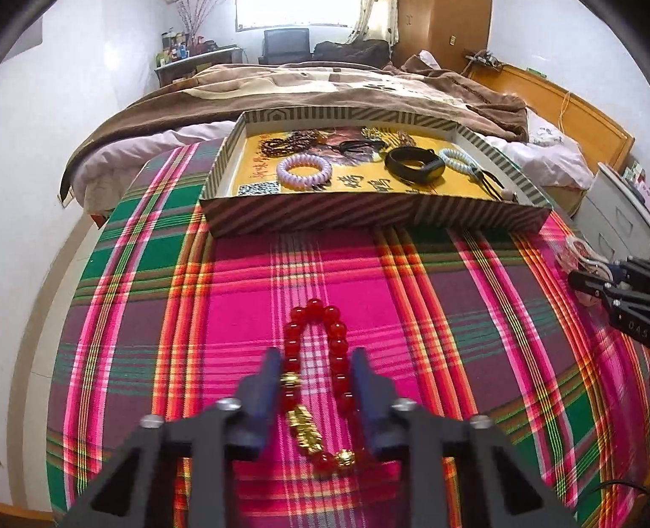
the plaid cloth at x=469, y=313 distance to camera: 14.7 centimeters
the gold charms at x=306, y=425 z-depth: 9.9 centimeters
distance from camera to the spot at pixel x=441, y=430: 6.1 centimeters
